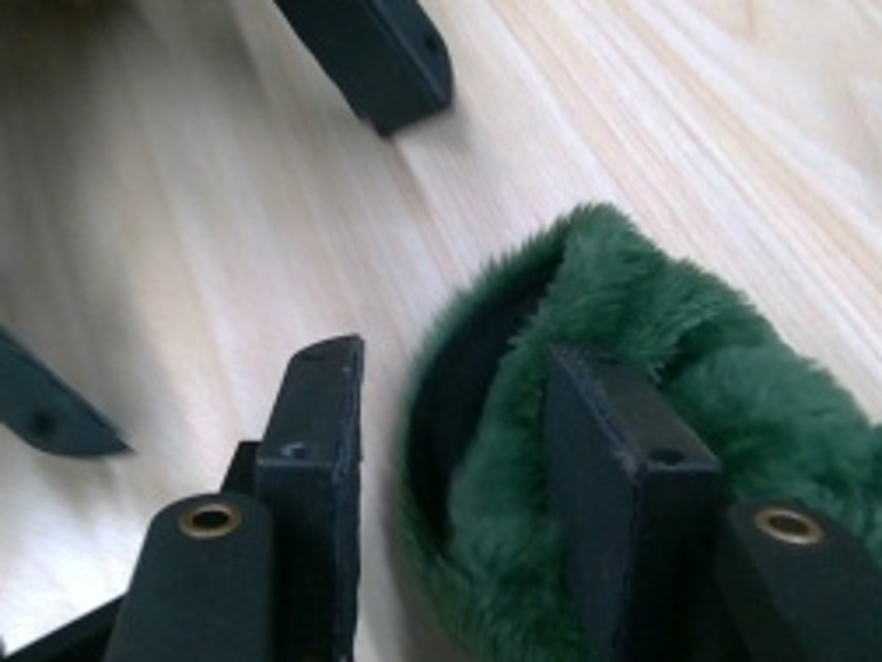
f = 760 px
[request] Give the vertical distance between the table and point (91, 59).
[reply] 0.0 centimeters
